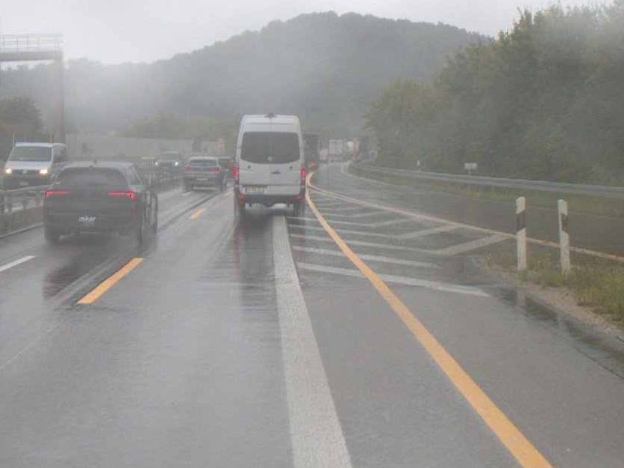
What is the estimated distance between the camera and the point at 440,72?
220 ft

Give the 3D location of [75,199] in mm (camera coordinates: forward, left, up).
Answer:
(20566, 4047, 557)

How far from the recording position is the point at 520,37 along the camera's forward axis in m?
55.8

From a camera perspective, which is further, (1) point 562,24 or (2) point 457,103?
(2) point 457,103

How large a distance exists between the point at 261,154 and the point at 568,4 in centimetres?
2291

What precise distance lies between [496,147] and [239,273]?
110 ft

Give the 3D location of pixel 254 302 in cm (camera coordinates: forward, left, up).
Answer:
(3216, 154, -171)

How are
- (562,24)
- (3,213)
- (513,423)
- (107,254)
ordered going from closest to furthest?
(513,423) < (107,254) < (3,213) < (562,24)

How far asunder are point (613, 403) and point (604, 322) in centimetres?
440

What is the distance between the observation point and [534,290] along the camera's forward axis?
1457 centimetres

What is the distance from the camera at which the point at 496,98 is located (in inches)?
2392

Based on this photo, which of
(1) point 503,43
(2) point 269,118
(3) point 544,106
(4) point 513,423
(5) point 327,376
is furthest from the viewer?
(1) point 503,43

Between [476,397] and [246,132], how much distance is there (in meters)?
24.5

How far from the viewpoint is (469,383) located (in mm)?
8578

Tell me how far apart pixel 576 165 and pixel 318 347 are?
131 feet

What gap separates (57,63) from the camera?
7487 cm

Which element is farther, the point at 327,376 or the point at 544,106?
the point at 544,106

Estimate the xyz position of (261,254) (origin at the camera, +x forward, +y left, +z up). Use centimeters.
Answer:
(3229, 136, -53)

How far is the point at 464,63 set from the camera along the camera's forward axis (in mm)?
67993

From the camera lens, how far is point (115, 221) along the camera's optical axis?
20.6 m

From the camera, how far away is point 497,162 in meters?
53.5

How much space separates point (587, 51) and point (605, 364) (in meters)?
38.6

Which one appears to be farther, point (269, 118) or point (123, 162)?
point (269, 118)
